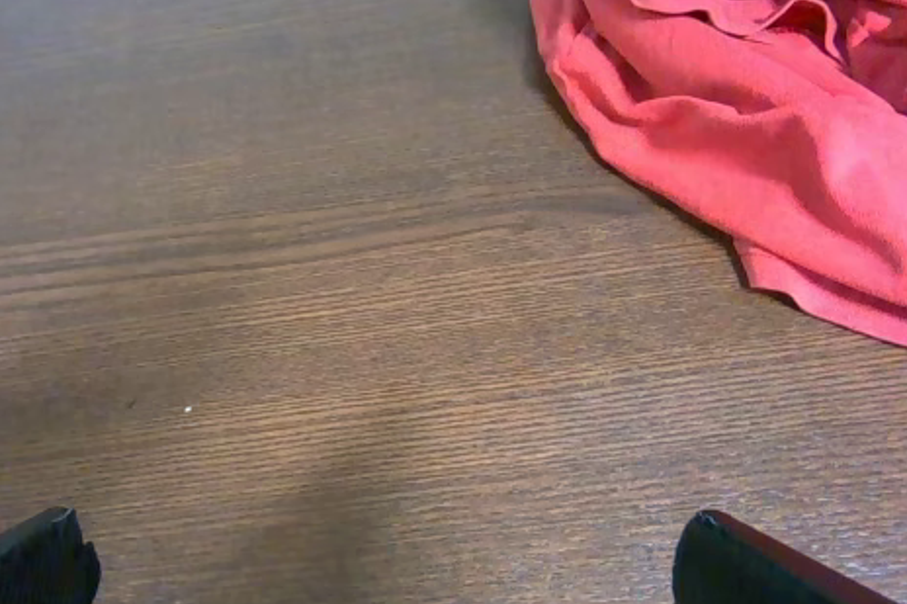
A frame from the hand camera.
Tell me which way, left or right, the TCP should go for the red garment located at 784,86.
right
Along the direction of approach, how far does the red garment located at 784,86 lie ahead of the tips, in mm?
164
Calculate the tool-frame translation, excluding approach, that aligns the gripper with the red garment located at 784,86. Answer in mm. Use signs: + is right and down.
(142, -51)
